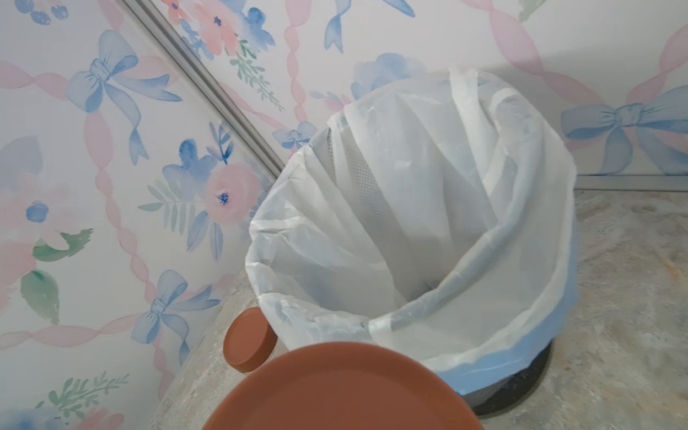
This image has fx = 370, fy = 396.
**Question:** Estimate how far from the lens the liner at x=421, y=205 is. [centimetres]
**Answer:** approx. 39.5 cm

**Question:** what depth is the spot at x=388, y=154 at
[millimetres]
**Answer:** approx. 369 mm

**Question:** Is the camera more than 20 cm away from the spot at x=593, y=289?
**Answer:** yes

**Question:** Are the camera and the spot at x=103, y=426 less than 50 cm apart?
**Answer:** no

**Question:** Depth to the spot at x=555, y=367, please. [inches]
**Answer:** approx. 15.2 in

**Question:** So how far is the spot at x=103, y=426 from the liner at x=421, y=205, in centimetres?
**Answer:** approx. 70.0 cm

